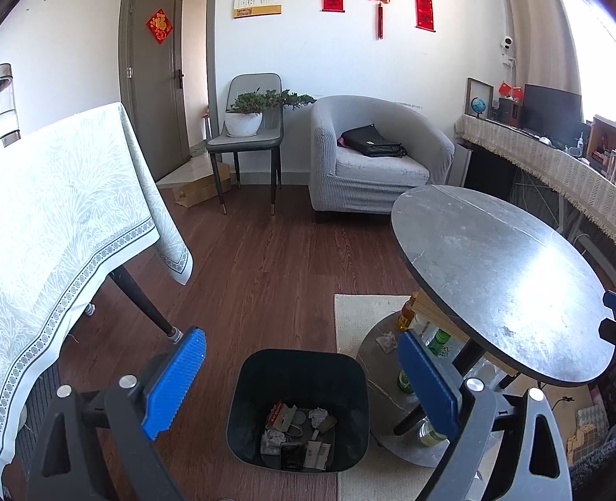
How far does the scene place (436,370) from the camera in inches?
3.03

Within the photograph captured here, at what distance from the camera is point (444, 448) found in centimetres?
36.3

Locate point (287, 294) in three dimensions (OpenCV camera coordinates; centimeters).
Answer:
(-7.7, 16.4, 93.7)

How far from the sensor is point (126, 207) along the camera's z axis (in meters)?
0.359

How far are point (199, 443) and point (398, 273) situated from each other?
3.184 ft

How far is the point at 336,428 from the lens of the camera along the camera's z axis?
0.519 m

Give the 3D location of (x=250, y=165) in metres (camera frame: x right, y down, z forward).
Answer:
(-0.413, -0.620, 1.744)

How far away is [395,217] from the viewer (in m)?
0.354

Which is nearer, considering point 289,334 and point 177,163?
point 289,334

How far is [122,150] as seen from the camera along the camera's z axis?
1.083 ft

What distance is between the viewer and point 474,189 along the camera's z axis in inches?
57.00

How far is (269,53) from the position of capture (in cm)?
127.1

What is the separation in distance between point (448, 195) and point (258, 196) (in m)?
1.364

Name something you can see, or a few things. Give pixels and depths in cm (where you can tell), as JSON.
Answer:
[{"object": "sideboard", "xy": [557, 171]}, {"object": "plant", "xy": [252, 118], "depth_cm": 123.7}, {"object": "dark green trash bin", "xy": [300, 403], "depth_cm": 56.2}, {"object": "cloth-covered table", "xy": [53, 233]}, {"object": "crumpled tissue", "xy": [386, 341], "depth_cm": 61.7}, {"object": "grey armchair", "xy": [377, 168], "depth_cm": 110.3}]

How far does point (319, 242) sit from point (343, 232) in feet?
0.519

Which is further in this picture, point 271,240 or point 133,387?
point 271,240

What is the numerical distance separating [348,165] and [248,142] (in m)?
0.531

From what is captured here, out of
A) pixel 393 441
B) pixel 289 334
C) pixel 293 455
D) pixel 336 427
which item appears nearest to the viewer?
pixel 393 441
